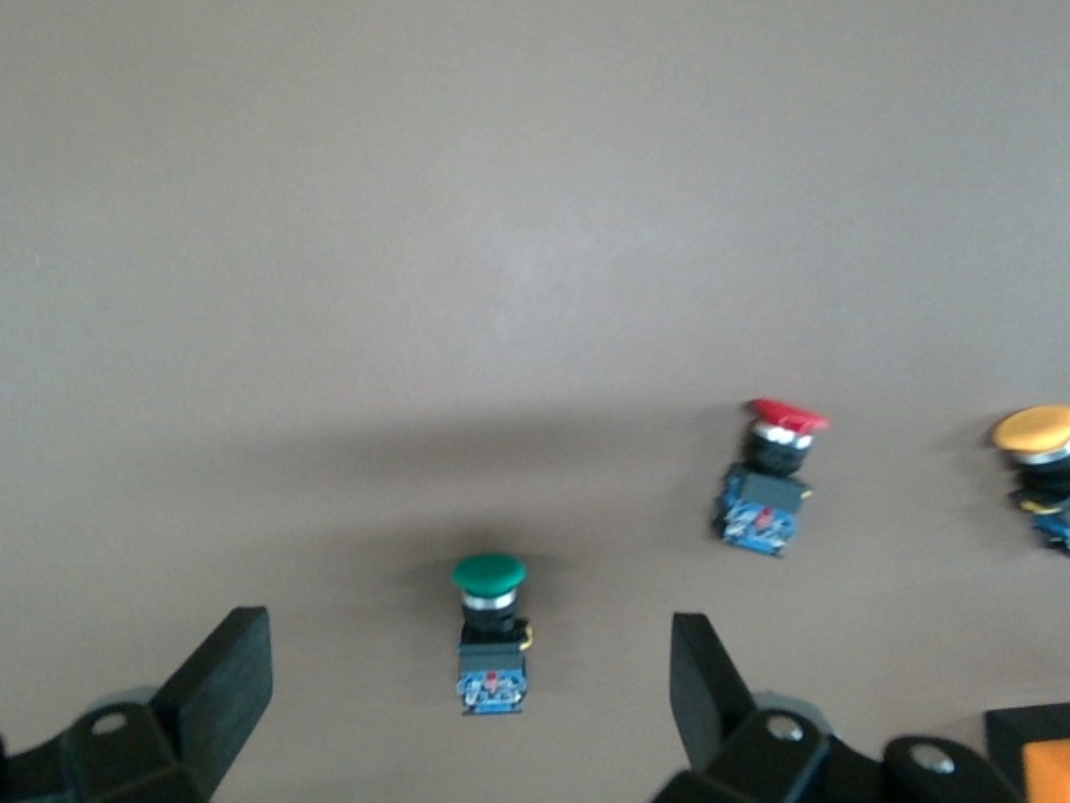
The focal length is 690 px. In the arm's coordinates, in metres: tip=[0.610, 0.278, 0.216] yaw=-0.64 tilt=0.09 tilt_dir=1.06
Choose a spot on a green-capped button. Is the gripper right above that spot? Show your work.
Green-capped button: at (492, 573)
Spot straight below the gripper: (504, 480)
Error right in the image: about -0.006 m
Error up in the image: about -0.047 m
Image right, in the arm's axes = (cos(yaw), sin(yaw)) = (cos(-0.64), sin(-0.64)) = (0.802, -0.597)
Image up, in the arm's axes = (-sin(yaw), cos(yaw)) = (0.597, 0.802)
Move = error right * image right + error up * image up = -0.006 * (0.802, -0.597) + (-0.047) * (0.597, 0.802) = (-0.033, -0.034) m
Target = tip + move = (0.610, 0.278) + (-0.033, -0.034) = (0.577, 0.244) m
Distance to move = sqrt((-0.033)^2 + (-0.034)^2) = 0.047 m
Lined up (within 0.02 m)? 0.047 >= 0.02, so no
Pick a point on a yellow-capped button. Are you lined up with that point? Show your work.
Yellow-capped button: at (1039, 430)
Spot straight below the gripper: (504, 480)
Error right in the image: about 0.282 m
Error up in the image: about 0.027 m
Image right, in the arm's axes = (cos(yaw), sin(yaw)) = (cos(-0.64), sin(-0.64)) = (0.802, -0.597)
Image up, in the arm's axes = (-sin(yaw), cos(yaw)) = (0.597, 0.802)
Move = error right * image right + error up * image up = 0.282 * (0.802, -0.597) + 0.027 * (0.597, 0.802) = (0.242, -0.147) m
Target = tip + move = (0.610, 0.278) + (0.242, -0.147) = (0.852, 0.131) m
Distance to move = sqrt(0.242^2 + (-0.147)^2) = 0.283 m
Lined up (within 0.02 m)? 0.283 >= 0.02, so no
